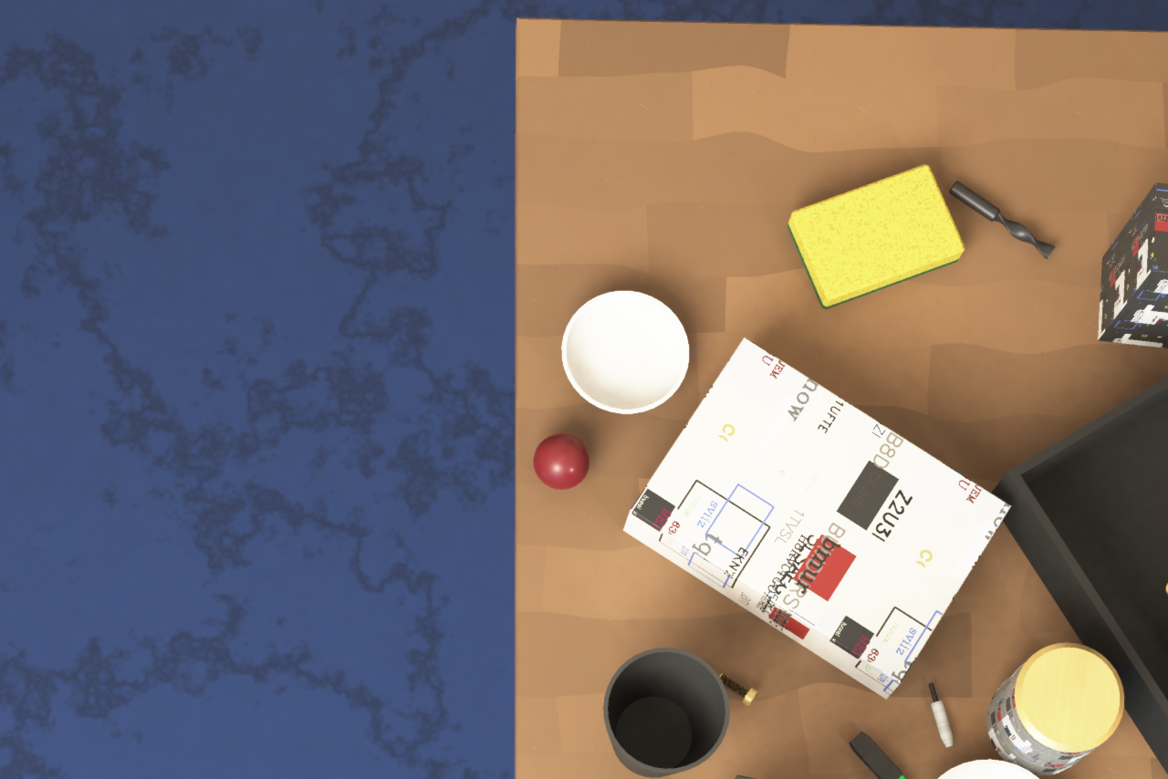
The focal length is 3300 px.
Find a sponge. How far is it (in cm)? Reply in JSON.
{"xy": [875, 236], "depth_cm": 236.3}
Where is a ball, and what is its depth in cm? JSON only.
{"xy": [561, 461], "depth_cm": 229.1}
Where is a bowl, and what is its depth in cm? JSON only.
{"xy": [625, 352], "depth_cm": 235.2}
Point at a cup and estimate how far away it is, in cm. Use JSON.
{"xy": [665, 711], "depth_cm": 228.5}
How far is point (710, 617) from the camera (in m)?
2.309
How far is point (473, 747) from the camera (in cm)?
313.4
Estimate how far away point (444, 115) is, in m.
3.301
